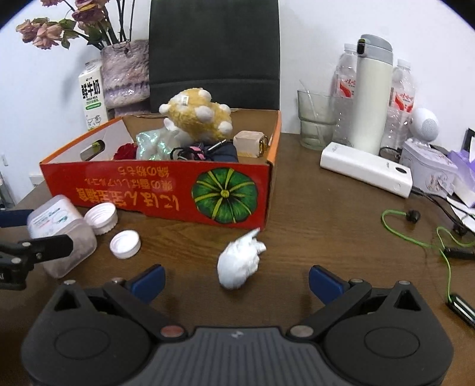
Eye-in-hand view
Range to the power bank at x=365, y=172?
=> 28.0cm.
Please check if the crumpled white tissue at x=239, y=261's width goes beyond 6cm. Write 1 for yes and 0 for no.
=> 0
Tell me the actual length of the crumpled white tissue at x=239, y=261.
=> 4.3cm.
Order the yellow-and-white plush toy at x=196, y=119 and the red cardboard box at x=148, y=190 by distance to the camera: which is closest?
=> The red cardboard box.
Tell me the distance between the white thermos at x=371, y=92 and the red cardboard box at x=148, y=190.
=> 35.2cm.
